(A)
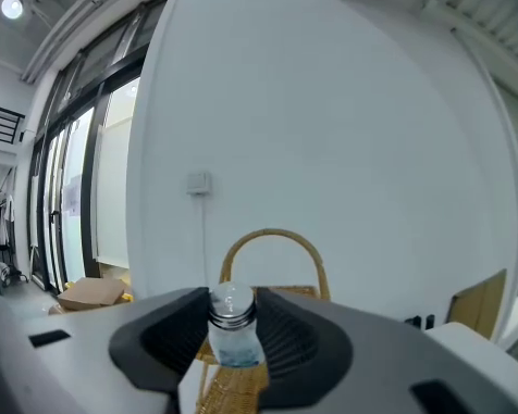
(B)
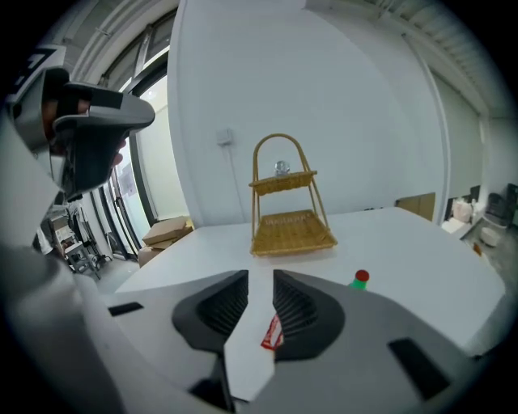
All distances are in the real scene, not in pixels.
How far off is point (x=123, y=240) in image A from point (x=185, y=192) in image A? 89.8 cm
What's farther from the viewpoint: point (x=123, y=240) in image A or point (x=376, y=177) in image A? Point (x=123, y=240) in image A
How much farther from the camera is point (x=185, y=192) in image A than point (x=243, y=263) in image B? 23.2 cm
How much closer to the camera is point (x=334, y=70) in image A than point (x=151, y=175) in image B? 59.6 cm
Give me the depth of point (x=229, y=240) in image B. 51.4 cm
